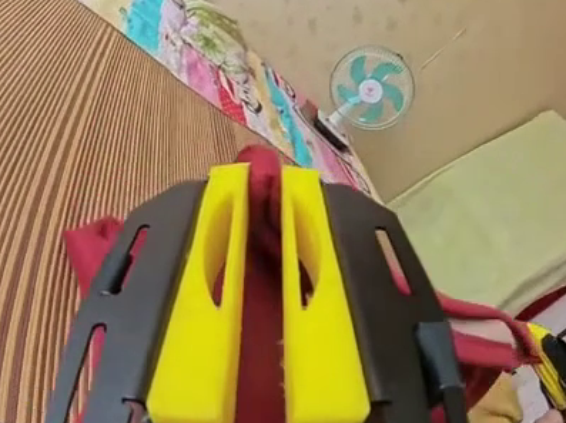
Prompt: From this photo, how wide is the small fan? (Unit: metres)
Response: 0.42

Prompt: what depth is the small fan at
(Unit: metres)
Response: 1.97

